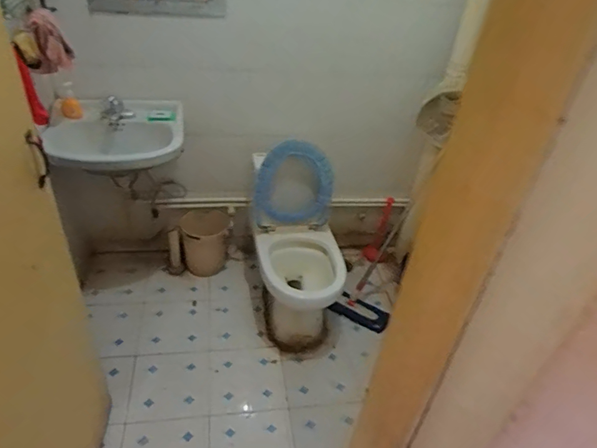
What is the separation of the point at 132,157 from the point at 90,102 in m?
0.363

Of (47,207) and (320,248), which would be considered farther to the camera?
(320,248)

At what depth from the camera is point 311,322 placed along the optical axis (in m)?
1.945

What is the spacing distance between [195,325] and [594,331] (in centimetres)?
189.2

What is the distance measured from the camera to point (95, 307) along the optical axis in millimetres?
2024

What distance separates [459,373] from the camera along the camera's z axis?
494 millimetres

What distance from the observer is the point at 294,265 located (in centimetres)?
200.7

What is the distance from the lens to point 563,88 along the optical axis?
0.323 metres

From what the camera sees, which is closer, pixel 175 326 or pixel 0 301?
pixel 0 301

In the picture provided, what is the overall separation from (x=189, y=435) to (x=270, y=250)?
2.583 feet

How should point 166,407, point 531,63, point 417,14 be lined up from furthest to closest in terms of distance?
point 417,14, point 166,407, point 531,63

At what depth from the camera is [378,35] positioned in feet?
6.390

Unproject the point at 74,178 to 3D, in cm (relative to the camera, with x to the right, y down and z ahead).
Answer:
(-99.5, -20.1, 201.2)

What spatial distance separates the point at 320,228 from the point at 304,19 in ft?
2.907

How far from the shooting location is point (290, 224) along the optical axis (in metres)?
2.008

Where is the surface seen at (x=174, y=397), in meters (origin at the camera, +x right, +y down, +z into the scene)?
(-0.473, 0.659, 1.726)

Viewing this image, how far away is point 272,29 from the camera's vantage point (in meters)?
1.906

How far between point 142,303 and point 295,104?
1.165 metres

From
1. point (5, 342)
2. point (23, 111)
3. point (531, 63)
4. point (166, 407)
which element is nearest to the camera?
point (531, 63)

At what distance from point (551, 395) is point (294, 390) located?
152.9cm

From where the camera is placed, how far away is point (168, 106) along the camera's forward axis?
189.5 cm

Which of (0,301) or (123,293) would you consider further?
(123,293)

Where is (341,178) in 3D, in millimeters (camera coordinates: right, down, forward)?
(215, -229, 2268)
